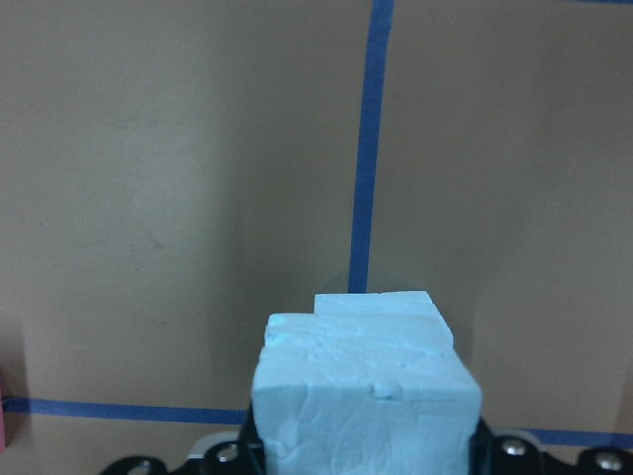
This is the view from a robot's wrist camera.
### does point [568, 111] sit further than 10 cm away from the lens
yes

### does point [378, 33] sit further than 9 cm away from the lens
yes

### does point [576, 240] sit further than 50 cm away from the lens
no

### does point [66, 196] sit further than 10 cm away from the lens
yes

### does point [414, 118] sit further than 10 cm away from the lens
yes

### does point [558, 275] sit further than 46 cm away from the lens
no

